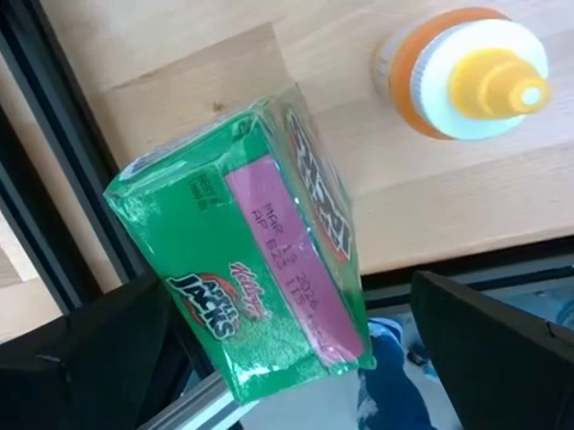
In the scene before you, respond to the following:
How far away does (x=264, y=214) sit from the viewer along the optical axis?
8.2cm

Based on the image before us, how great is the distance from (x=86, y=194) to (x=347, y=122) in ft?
0.474

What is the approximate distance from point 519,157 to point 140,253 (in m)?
0.201

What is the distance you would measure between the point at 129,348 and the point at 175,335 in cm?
16.1

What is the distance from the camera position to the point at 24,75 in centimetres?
18.2

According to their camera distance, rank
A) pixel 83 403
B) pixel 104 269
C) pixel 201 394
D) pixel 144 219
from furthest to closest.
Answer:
pixel 104 269
pixel 201 394
pixel 144 219
pixel 83 403

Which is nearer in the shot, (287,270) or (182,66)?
(287,270)

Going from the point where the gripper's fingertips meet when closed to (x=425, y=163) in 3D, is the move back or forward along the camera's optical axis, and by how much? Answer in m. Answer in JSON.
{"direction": "forward", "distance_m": 0.088}

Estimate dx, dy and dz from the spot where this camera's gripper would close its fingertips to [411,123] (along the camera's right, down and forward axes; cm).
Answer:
(3.4, -4.6, 0.2)

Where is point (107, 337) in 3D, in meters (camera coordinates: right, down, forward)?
(-0.033, 0.023, 0.068)

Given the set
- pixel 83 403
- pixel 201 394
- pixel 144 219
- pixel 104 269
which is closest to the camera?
pixel 83 403

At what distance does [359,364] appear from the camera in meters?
0.097

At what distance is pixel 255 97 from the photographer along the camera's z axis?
19.4 cm

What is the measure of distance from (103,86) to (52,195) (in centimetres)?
7.9

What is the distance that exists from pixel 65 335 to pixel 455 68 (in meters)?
0.097

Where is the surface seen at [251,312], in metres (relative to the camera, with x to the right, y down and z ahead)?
(-0.009, 0.023, 0.092)

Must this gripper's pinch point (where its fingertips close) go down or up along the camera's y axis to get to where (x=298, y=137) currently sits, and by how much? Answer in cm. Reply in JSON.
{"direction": "up", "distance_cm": 4.5}

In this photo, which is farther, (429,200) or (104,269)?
(104,269)

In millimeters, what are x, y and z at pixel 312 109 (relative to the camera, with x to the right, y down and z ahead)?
(12, -52, 193)

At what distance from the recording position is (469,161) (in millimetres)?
195

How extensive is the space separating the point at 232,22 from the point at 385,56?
3.02 inches

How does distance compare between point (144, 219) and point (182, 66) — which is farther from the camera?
point (182, 66)

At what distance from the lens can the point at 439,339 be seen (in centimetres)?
9.5

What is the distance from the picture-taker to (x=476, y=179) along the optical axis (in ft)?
0.651

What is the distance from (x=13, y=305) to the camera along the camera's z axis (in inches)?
10.63

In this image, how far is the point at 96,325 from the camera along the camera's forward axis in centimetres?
6.7

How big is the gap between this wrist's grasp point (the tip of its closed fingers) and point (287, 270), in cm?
2.4
